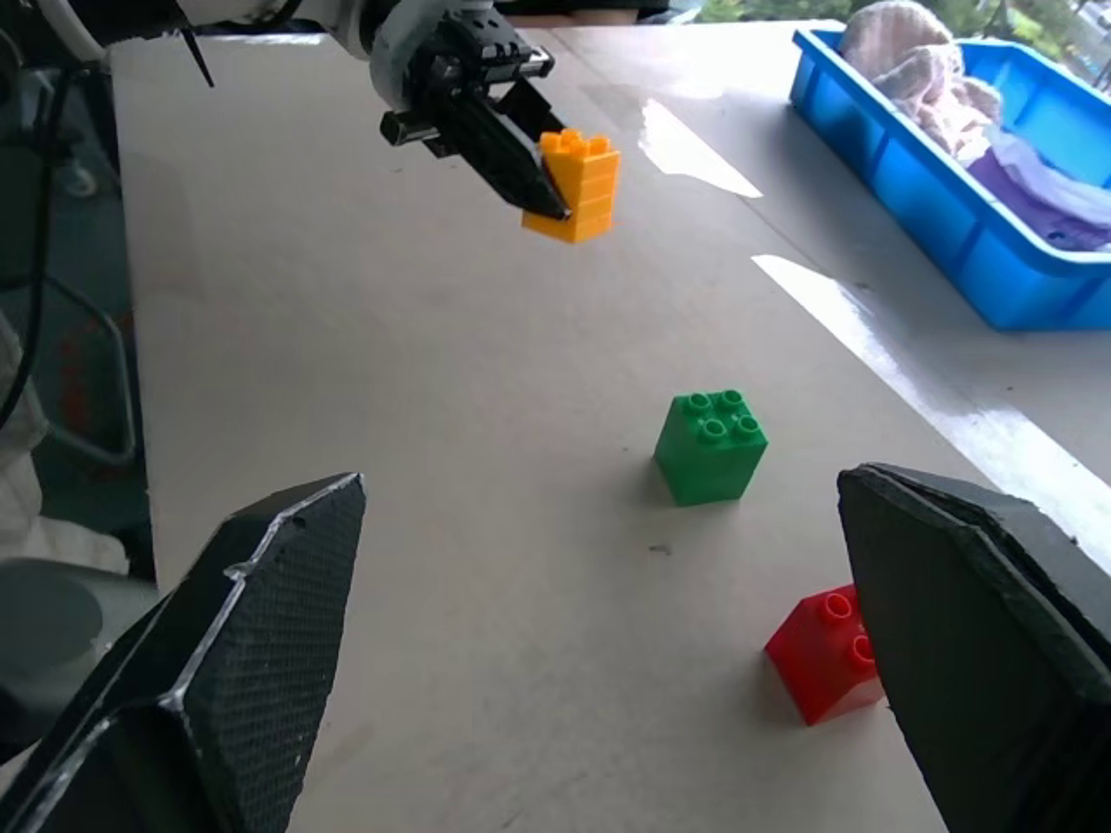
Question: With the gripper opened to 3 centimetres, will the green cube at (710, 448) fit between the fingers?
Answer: nope

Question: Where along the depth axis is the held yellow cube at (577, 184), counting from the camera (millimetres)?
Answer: Approximately 284 millimetres.

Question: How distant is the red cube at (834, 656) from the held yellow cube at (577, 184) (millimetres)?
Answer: Around 202 millimetres, point to point.

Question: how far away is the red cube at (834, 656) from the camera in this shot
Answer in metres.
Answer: Its depth is about 0.217 metres.

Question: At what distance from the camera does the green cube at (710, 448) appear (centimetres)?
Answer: Estimated at 26.9 centimetres.

